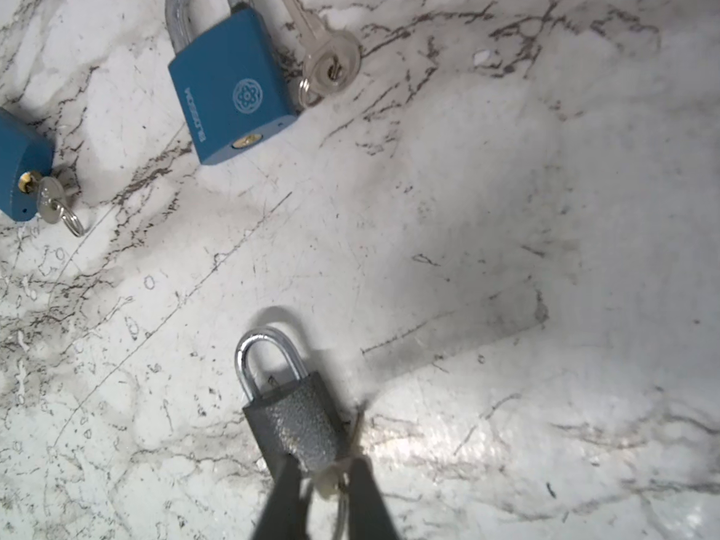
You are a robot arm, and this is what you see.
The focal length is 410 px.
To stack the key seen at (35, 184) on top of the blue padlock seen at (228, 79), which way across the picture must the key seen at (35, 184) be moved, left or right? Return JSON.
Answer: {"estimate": "right"}
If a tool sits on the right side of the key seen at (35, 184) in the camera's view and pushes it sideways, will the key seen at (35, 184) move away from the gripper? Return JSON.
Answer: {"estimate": "yes"}
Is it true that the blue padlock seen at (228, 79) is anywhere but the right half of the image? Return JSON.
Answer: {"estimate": "yes"}
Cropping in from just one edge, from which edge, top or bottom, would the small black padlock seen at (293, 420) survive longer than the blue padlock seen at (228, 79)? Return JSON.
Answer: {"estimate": "top"}
